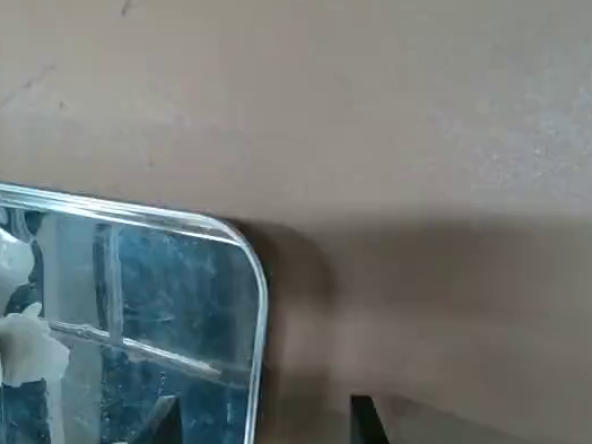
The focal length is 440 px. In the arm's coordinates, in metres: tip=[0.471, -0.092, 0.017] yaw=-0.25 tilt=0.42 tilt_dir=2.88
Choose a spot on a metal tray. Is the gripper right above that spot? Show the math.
Metal tray: at (150, 293)
Where the gripper would land: (284, 394)
Offset right in the picture ≈ -0.064 m
Offset up in the picture ≈ 0.034 m
Picture right, in the arm's axes = (cos(yaw), sin(yaw)) = (cos(-0.25), sin(-0.25)) = (0.969, -0.247)
Picture up, in the arm's axes = (-sin(yaw), cos(yaw)) = (0.247, 0.969)
Move = offset right × picture right + offset up × picture up = -0.064 × (0.969, -0.247) + 0.034 × (0.247, 0.969) = (-0.054, 0.049) m
New position = tip + move = (0.471, -0.092) + (-0.054, 0.049) = (0.417, -0.043) m
Distance to move = √((-0.054)² + 0.049²) = 0.073 m
Lined up (within 0.02 m)? 0.073 ≥ 0.02, so no
